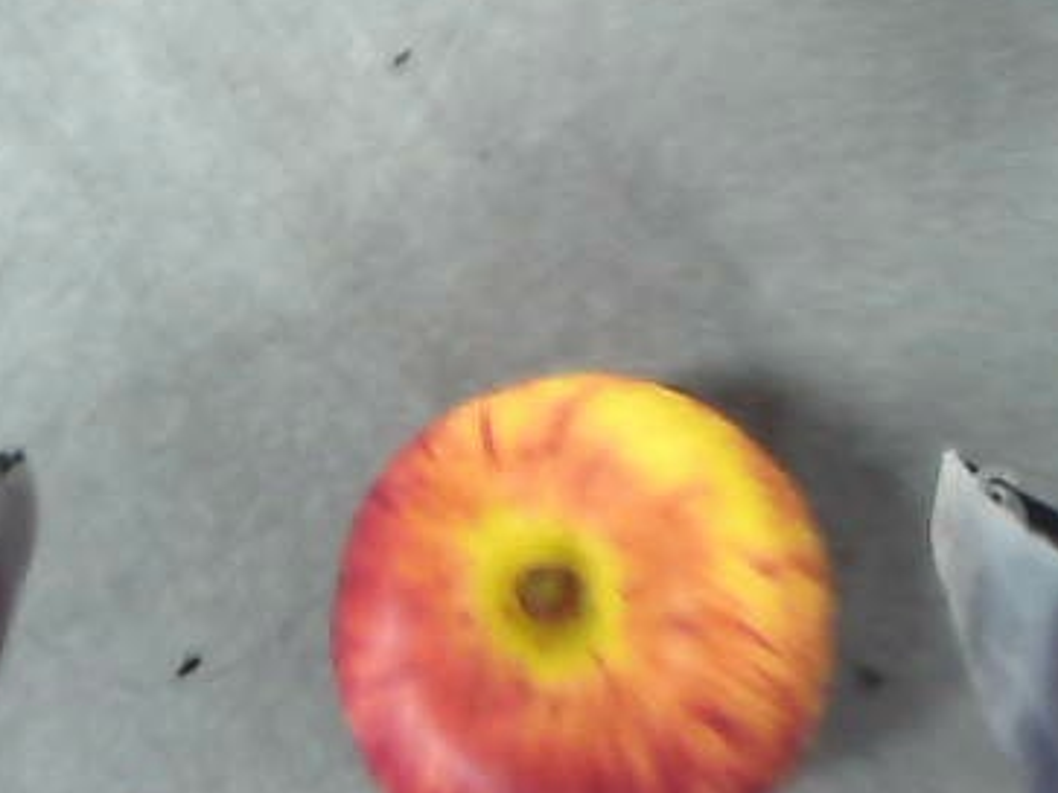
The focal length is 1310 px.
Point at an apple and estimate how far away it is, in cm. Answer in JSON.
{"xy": [587, 616], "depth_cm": 17.3}
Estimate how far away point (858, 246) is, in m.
0.24
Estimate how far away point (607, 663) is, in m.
0.17
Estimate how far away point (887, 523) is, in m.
0.23
